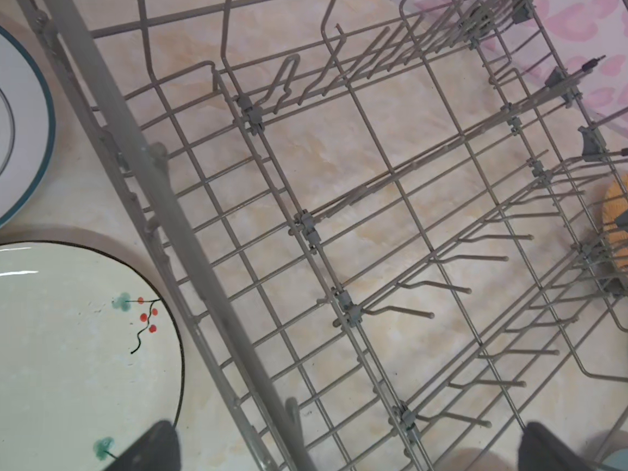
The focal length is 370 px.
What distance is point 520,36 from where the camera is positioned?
49.2 cm

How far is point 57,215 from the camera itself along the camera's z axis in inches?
12.23

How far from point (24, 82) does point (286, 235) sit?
23.6 centimetres

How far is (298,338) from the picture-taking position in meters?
0.34

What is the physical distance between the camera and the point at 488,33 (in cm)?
49.1

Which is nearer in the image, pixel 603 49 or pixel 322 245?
pixel 322 245

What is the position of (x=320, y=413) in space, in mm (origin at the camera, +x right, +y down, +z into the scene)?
(7, 150, 331)

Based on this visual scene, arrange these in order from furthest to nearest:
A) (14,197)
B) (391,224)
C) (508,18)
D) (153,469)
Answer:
(508,18) > (391,224) > (14,197) > (153,469)

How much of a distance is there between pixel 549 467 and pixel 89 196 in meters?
0.35

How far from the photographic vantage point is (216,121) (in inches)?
14.08

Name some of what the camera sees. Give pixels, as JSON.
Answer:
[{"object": "grey wire dish rack", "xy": [152, 174]}]

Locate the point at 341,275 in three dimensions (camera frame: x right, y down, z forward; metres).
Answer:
(0.029, 0.037, 0.362)

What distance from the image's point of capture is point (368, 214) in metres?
0.38

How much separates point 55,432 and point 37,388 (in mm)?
33

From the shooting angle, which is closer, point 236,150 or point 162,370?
point 162,370

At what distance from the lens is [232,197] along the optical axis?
1.140 feet

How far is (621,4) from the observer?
0.43m

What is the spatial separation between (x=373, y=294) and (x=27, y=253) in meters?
0.28
